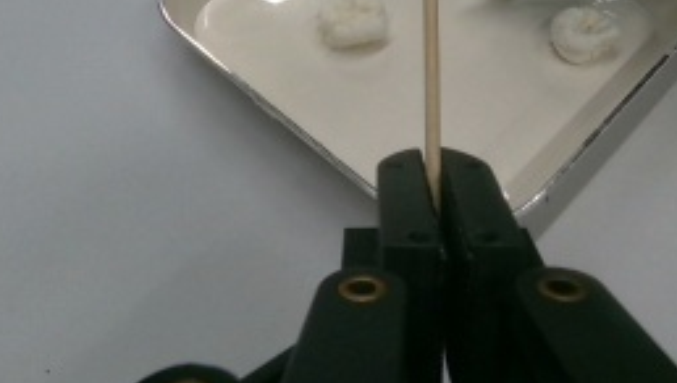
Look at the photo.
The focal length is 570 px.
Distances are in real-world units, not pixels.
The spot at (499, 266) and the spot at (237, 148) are 0.123 metres apart.
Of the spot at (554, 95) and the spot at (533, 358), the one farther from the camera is the spot at (554, 95).
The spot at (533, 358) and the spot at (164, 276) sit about 0.119 metres from each other.
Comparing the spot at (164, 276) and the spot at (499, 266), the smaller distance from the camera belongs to the spot at (499, 266).
